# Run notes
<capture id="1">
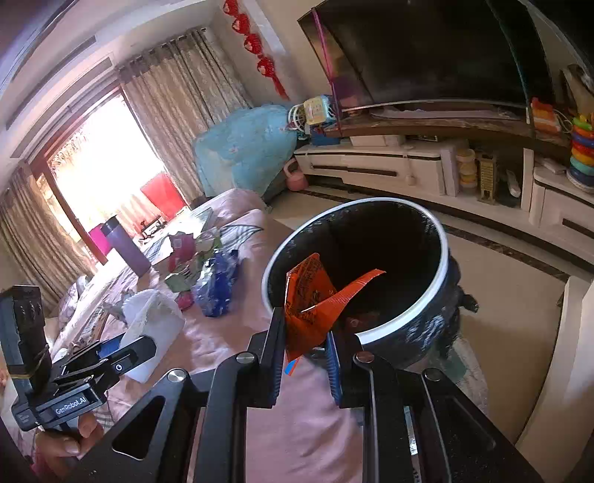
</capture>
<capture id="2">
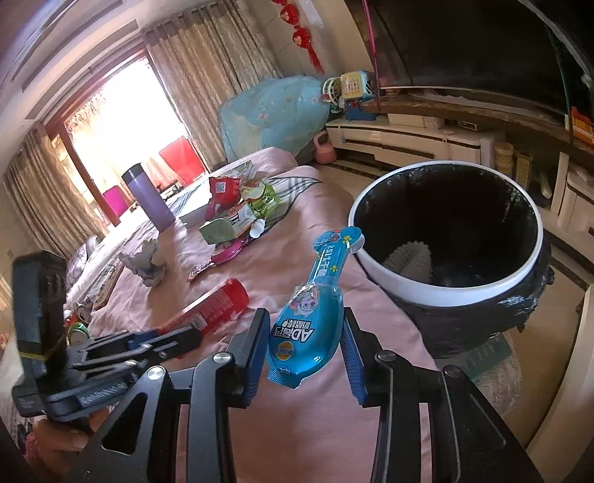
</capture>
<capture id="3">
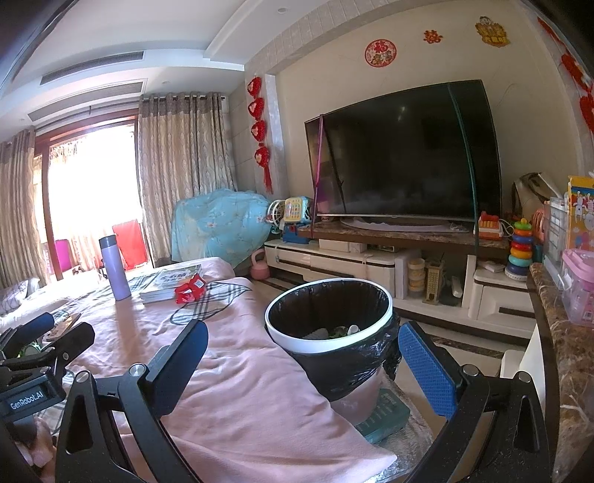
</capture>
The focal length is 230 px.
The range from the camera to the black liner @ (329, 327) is 45 centimeters.
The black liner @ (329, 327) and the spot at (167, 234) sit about 243 centimeters from each other.
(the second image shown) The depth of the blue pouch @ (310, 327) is 10 centimeters.
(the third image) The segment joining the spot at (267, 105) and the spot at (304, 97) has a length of 40 centimeters.
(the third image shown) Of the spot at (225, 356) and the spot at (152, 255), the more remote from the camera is the spot at (152, 255).
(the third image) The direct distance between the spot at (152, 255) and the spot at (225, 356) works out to 243 centimeters.
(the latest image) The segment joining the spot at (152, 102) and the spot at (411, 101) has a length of 265 centimeters.
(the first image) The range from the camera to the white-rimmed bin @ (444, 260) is 17 centimeters.
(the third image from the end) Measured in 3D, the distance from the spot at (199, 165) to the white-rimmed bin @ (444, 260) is 241 centimeters.
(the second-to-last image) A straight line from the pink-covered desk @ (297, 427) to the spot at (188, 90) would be 263 centimeters long.
